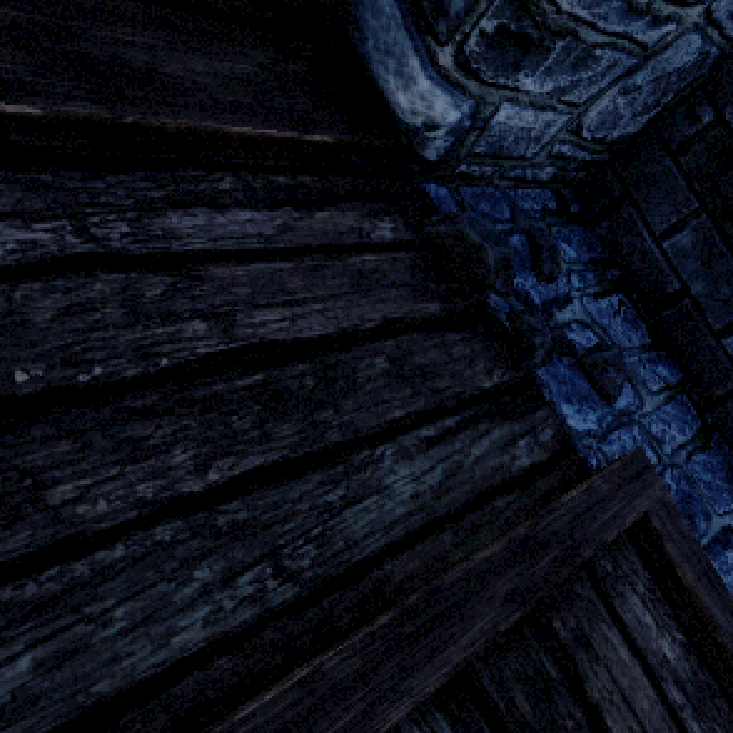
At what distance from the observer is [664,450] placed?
269 centimetres

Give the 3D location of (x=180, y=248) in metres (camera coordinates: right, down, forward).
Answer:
(-0.37, -0.24, 1.87)

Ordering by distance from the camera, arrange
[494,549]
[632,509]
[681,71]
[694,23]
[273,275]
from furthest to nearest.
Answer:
[681,71]
[694,23]
[632,509]
[273,275]
[494,549]

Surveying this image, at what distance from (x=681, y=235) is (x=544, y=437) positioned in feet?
4.12

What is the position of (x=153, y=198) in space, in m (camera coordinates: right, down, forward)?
(-0.43, -0.35, 1.90)

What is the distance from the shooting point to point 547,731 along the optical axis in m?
1.59

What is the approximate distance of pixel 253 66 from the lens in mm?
2260

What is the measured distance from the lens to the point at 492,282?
2487 mm

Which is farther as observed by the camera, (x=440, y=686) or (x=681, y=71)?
(x=681, y=71)

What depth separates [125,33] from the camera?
79.4 inches

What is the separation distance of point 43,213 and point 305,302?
1.84ft

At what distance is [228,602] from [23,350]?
0.55m

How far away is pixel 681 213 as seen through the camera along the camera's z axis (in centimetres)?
303

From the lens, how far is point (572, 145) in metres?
2.86

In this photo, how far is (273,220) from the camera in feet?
6.89

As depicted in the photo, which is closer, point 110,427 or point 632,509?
point 110,427

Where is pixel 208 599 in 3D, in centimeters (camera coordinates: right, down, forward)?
(-26, 41, 144)

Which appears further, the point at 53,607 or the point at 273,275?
the point at 273,275

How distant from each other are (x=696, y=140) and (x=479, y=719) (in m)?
2.37

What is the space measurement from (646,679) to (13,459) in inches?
58.5

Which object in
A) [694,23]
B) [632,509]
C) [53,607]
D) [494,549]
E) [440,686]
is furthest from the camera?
[694,23]

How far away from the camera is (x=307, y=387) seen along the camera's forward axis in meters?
1.86

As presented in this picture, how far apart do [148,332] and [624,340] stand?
73.6 inches
